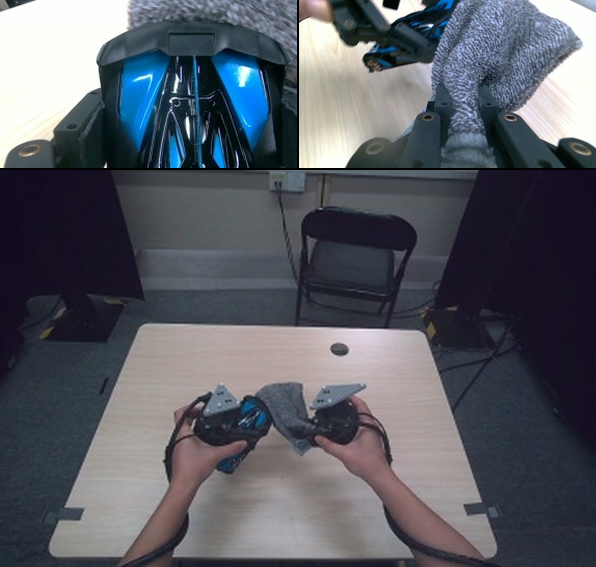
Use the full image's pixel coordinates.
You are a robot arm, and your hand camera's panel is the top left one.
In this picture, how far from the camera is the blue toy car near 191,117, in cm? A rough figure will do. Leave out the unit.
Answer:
8
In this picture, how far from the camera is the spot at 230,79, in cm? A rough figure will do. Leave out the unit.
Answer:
8
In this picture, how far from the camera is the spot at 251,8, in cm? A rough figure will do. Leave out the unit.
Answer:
9
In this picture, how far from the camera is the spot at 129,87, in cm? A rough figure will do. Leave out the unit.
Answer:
8
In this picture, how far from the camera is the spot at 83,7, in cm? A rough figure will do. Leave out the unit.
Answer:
38
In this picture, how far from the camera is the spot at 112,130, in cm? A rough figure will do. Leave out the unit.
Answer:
8
